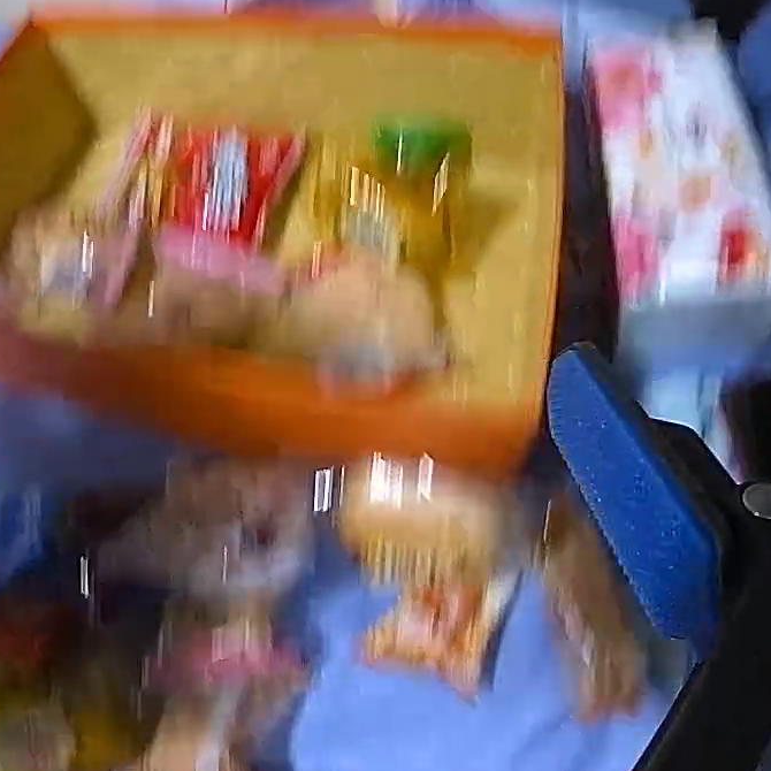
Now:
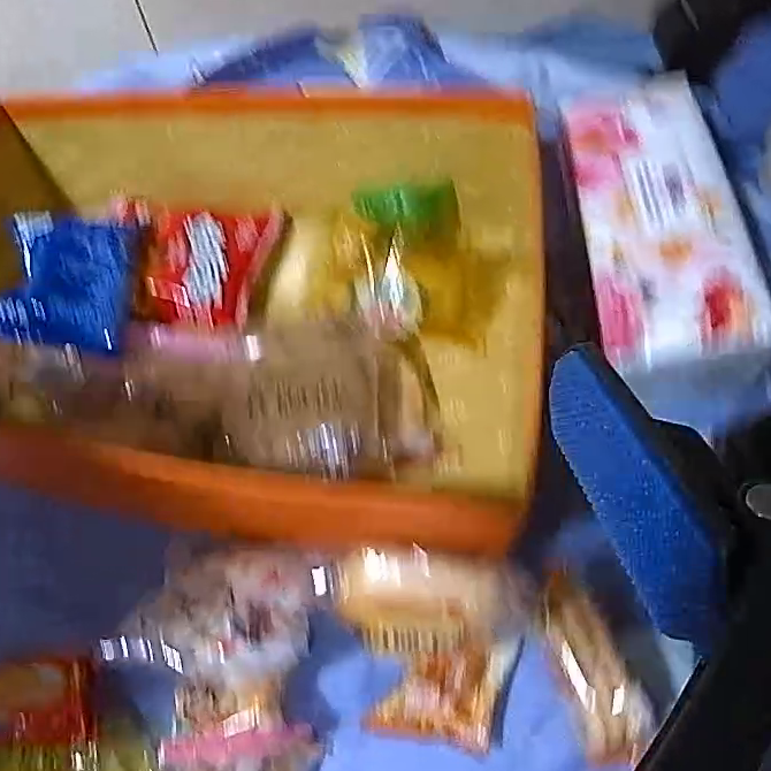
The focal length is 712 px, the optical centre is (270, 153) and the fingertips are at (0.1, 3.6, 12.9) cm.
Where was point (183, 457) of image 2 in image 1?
[195, 367]
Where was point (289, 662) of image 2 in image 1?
[282, 581]
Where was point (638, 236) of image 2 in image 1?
[657, 177]
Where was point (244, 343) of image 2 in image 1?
[261, 258]
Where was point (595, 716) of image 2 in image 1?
[588, 667]
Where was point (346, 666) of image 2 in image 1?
[341, 588]
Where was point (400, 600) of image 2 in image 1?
[399, 521]
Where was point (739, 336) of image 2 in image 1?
[754, 280]
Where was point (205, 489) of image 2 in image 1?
[215, 401]
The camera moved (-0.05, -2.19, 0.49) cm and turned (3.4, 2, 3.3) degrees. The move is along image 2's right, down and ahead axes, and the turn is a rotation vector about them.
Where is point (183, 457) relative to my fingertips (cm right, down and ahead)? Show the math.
Same point in image 1: (195, 367)
Lens distortion: too large to triangulate
Depth by eye: about 34.7 cm
Right of the camera: about -4.6 cm
Down from the camera: about 15.9 cm
From the fingertips = (right, down, depth) - fingertips = (-4.6, 15.9, 34.7) - (0.1, 3.6, 12.9) = (-4.7, 12.3, 21.8) cm
Between the fingers? no
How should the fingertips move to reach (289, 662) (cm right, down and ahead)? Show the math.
Same point in image 1: (282, 581)
Lens distortion: too large to triangulate
Depth by eye: about 24.0 cm
Right of the camera: about 0.8 cm
Down from the camera: about 21.1 cm
From the fingertips = (right, down, depth) - fingertips = (0.8, 21.1, 24.0) - (0.1, 3.6, 12.9) = (0.7, 17.5, 11.1) cm
Between the fingers? no
